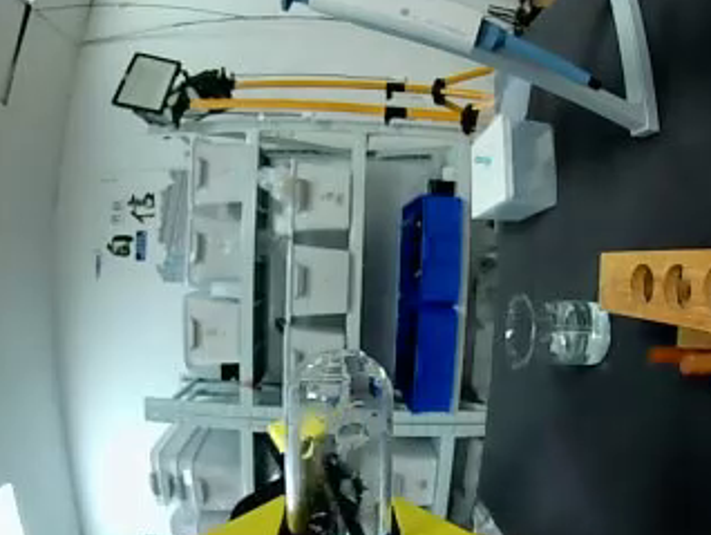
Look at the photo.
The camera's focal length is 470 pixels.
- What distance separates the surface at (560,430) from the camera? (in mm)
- About 450 millimeters.
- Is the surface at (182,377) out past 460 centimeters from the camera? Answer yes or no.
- no
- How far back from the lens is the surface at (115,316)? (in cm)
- 232.4 centimeters, roughly.
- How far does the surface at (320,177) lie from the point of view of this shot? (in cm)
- Maybe 178.0 centimeters.
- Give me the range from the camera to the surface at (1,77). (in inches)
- It's 65.9 inches away.
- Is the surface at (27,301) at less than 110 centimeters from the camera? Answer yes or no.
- no
